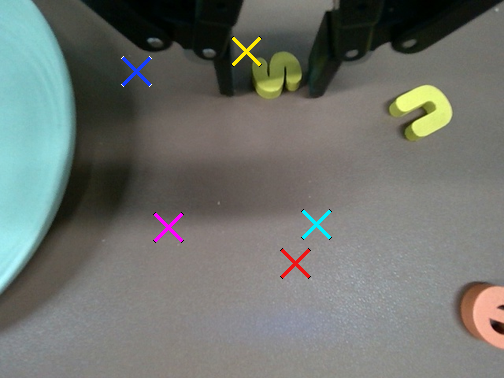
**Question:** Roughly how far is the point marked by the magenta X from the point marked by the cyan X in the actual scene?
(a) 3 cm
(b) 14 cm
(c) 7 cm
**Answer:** c

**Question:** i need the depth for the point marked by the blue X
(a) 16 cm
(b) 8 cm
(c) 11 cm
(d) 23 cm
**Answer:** a

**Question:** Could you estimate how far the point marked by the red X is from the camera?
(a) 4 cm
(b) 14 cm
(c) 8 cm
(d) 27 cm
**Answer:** b

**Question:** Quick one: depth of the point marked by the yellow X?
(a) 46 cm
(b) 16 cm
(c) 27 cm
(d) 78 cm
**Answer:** b

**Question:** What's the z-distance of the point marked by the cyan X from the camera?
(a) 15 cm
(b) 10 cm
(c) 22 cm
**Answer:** a

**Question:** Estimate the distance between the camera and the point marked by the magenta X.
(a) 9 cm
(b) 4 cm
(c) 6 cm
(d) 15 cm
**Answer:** d

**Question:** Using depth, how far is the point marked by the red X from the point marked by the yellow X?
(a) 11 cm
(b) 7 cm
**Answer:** a

